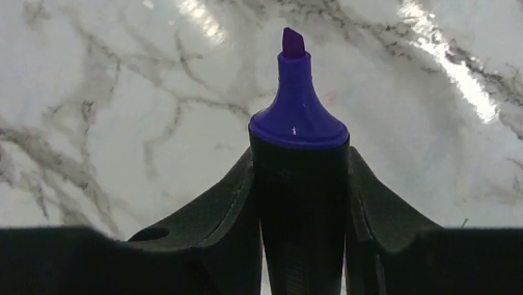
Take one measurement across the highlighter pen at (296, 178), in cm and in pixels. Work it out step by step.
True size ~ 2.6 cm
Edge pixels: (254, 178), (347, 178)
Apparent size = 347 - 254 = 93 px
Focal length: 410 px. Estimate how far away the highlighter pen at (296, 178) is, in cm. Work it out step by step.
Depth = focal length * true size / apparent size = 410 * 2.6 / 93 = 11.5 cm
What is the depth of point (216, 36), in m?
0.22
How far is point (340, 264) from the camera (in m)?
0.13
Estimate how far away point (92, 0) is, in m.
0.22
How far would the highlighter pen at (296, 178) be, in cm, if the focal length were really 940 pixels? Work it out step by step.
Depth = focal length * true size / apparent size = 940 * 2.6 / 93 = 26.3 cm
